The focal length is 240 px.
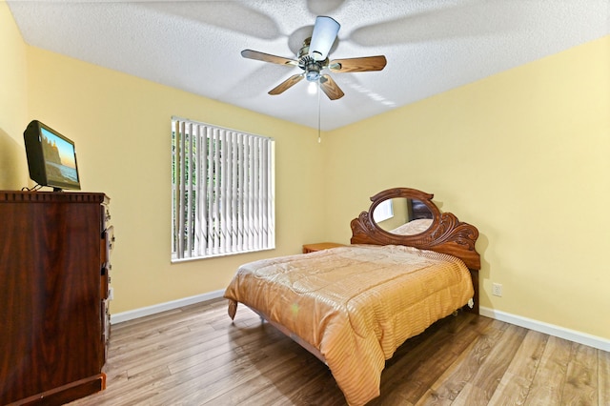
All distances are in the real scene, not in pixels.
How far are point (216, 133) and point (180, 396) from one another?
2.71 m

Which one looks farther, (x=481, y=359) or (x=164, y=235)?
(x=164, y=235)

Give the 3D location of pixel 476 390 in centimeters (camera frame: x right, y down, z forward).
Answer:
(109, 119, 153)

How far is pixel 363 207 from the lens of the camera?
3.82 metres

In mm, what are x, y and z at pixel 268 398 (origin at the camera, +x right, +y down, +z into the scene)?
(-225, 1203, 1476)

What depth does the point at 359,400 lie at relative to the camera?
1.31 meters

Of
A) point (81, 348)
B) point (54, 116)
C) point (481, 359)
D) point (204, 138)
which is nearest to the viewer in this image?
point (81, 348)

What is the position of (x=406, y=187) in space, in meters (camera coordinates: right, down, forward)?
(1.39, -0.22, 3.29)

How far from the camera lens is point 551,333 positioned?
7.18 ft

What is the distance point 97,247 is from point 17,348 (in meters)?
0.50

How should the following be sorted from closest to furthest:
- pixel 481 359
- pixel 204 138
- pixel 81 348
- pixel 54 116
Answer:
pixel 81 348 < pixel 481 359 < pixel 54 116 < pixel 204 138

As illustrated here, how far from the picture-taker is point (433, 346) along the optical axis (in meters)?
2.02

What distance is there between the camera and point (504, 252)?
2473 mm

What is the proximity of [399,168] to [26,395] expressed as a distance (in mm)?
3717

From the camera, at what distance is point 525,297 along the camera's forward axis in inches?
92.3

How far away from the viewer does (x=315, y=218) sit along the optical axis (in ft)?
14.0

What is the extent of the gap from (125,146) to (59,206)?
1.64m

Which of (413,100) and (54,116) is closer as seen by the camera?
(54,116)

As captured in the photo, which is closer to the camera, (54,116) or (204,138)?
(54,116)

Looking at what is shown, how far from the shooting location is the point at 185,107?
2902 millimetres

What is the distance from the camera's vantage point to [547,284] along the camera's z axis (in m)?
2.24

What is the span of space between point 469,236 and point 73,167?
3.62 meters

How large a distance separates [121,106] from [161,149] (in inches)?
21.1
